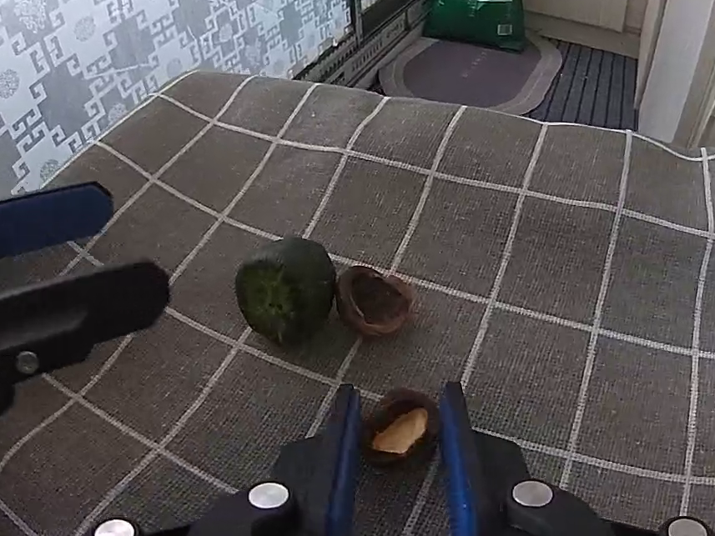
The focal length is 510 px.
Operator: To nest the green cucumber stub onto the green sack, which horizontal direction must the green cucumber stub move as the camera sees it: left or right?
Robot: right
Operator: Suppose a fan blew on the green sack from the side that faces the centre of the picture. Which way would it get pushed, right or left?
Robot: right
Operator: If this image loads line by line from the bottom up, which of the green sack or the green cucumber stub appears on screen first?
Robot: the green cucumber stub
Operator: With two side-by-side cameras at this spot, which would have the smaller pixel offset between views: the green sack or the green cucumber stub?
Robot: the green sack
